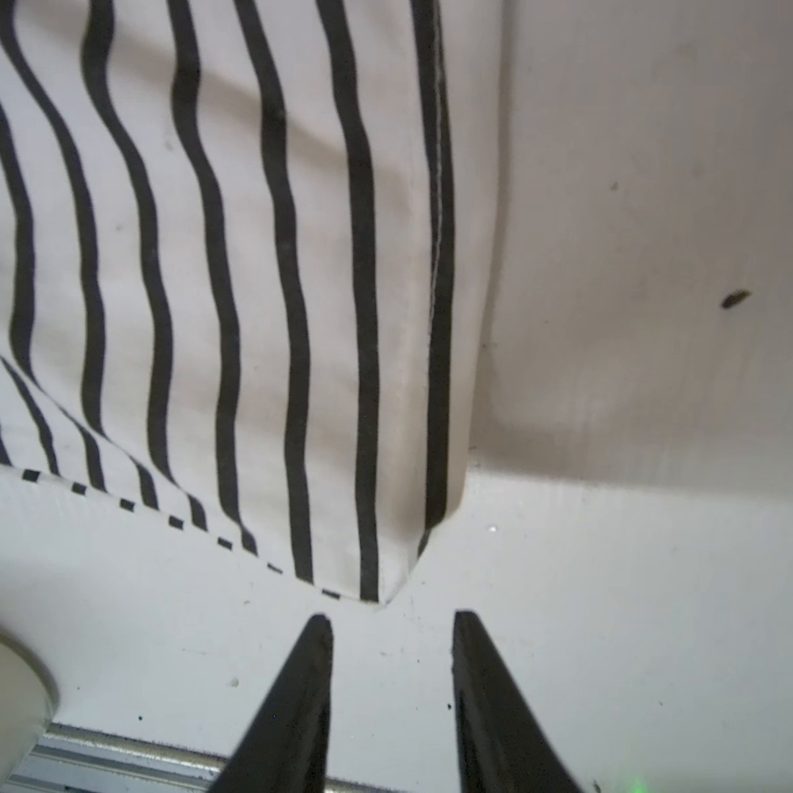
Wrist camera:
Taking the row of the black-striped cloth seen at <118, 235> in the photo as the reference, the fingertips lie below it.
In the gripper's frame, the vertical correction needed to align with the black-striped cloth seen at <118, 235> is 7.1 cm up.
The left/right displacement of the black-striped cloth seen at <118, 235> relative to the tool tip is 6.6 cm to the left.
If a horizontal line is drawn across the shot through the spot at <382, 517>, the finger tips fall below it.
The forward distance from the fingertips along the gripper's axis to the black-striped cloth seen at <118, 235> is 5.1 cm.
